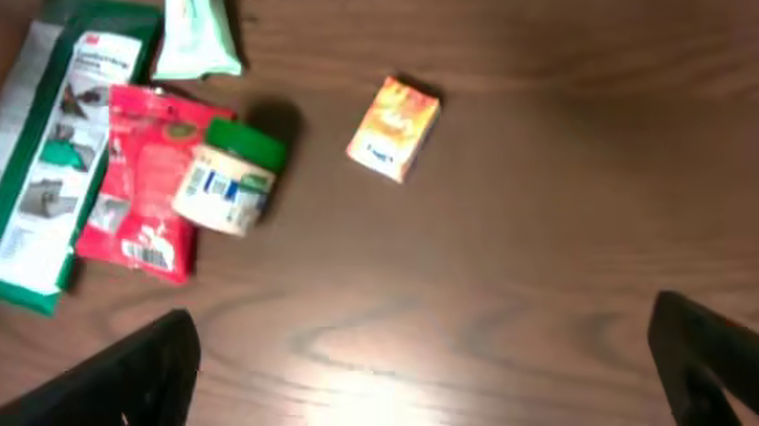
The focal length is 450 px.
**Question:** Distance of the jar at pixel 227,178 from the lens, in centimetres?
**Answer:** The jar at pixel 227,178 sits about 34.1 centimetres away.

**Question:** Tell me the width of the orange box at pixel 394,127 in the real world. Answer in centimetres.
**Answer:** Roughly 5.5 centimetres.

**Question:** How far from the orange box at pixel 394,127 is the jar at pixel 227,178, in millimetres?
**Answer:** roughly 136 millimetres

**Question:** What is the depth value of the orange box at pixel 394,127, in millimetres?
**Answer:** Close to 368 millimetres.

